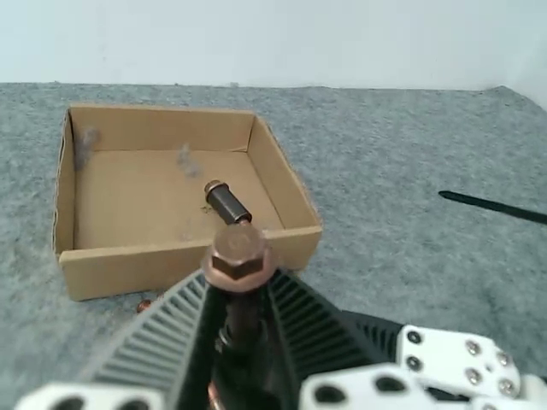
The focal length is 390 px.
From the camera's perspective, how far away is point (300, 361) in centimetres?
8.1

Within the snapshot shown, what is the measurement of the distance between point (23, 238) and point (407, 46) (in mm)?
513

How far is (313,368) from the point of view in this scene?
7.8 centimetres

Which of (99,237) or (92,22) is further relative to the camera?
(92,22)

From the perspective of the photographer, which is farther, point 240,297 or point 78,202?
point 78,202

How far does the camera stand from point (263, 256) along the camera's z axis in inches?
4.41

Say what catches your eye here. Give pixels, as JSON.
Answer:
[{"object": "loose copper bolt", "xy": [144, 302]}]

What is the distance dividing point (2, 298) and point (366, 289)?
23.1 centimetres

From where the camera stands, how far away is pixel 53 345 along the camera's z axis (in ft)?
0.674

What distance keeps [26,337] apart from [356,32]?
0.470 metres

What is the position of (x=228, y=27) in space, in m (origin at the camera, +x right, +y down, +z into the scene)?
(-0.049, -0.194, 0.417)

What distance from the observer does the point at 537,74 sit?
0.644m

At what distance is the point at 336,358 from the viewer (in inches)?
3.18

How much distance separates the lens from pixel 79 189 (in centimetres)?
28.4

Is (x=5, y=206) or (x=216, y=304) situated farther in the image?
(x=5, y=206)

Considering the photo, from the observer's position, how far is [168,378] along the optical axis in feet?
0.253

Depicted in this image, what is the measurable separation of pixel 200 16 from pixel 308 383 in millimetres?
404

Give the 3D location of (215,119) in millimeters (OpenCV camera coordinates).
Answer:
(-49, -75, 325)
